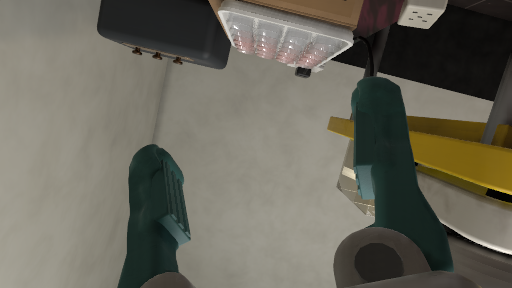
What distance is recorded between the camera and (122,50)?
1053mm

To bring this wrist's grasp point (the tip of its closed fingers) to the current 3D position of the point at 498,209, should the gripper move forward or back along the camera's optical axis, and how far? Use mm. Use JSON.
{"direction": "forward", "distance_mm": 123}

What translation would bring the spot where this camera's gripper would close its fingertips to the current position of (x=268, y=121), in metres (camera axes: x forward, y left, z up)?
(1.574, -0.068, 0.121)

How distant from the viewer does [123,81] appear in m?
1.122

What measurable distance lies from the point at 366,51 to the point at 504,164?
1.563m

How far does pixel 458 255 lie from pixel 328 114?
144.3 centimetres

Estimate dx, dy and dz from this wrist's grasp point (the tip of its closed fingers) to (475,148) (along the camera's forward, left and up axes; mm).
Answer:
(144, -191, -8)

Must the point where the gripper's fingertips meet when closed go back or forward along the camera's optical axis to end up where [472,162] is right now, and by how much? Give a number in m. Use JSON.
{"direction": "forward", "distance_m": 0.144}

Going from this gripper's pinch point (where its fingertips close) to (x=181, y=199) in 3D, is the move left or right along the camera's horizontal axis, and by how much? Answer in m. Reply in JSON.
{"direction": "left", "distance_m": 0.029}

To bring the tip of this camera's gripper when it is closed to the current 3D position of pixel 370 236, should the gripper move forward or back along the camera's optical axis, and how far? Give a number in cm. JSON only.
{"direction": "back", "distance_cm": 5.7}

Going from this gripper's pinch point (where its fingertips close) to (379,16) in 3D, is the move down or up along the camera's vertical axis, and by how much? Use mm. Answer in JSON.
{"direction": "up", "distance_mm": 174}

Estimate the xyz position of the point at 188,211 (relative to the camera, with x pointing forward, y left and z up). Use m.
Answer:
(1.754, 0.390, -0.390)

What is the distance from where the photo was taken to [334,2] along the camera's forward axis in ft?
1.049

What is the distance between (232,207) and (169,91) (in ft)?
2.434

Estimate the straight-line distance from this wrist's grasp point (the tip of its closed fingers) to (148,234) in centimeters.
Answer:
5.6

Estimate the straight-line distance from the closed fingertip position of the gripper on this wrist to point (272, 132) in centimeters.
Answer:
158.7

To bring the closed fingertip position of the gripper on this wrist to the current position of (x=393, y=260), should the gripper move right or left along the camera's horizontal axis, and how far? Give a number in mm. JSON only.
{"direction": "right", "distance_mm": 26}

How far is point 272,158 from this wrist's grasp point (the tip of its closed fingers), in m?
1.609

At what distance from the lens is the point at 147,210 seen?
0.098 metres

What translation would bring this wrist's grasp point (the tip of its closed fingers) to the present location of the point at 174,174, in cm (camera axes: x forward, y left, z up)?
(-0.2, 3.4, -1.6)
